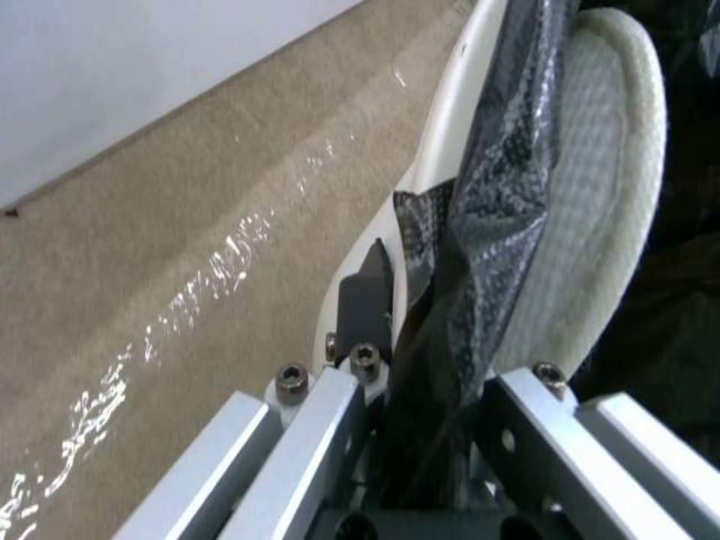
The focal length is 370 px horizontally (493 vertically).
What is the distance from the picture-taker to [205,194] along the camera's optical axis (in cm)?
53.7

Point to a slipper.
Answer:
(593,188)

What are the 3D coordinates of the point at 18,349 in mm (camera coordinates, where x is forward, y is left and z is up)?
(372, 348, -63)

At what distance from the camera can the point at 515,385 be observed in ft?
0.279

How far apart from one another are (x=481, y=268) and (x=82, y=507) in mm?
431

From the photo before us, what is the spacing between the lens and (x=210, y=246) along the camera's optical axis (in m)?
0.510

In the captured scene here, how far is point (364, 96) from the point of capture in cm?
81.0

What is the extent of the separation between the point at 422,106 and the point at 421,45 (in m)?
0.209

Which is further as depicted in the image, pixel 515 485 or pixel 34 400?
pixel 34 400

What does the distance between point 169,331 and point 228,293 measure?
0.081 m

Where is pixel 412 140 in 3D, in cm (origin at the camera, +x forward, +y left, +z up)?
(82.9, -12.2, 21.6)

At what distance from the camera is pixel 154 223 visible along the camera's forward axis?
48.6cm

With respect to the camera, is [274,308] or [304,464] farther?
[274,308]

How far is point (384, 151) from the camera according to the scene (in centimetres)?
76.8

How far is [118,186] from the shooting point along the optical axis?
0.482m

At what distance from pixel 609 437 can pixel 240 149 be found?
60.0 cm

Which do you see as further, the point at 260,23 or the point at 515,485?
the point at 260,23

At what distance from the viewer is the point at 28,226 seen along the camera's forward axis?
417mm
